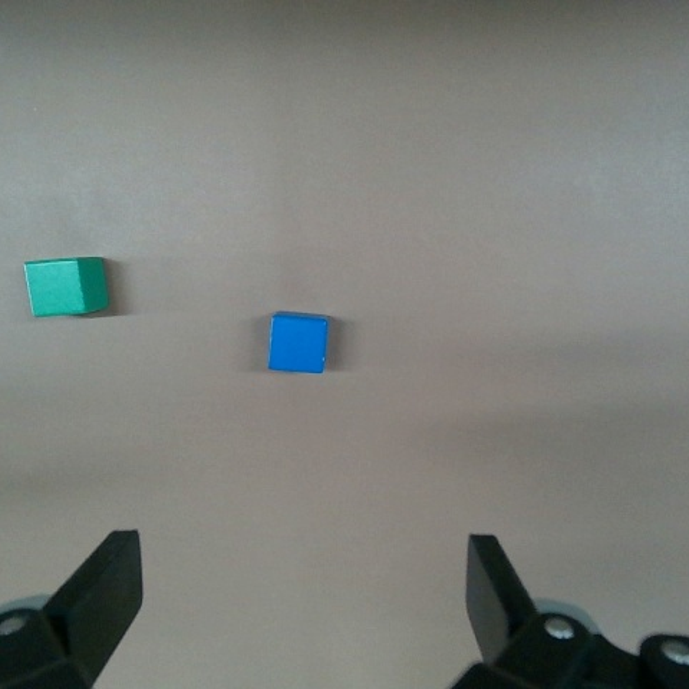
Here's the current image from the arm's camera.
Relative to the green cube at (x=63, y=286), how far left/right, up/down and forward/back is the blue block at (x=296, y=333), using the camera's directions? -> 20.7 centimetres right, 4.2 centimetres down, 0.4 centimetres forward
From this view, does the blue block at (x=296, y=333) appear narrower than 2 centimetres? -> No
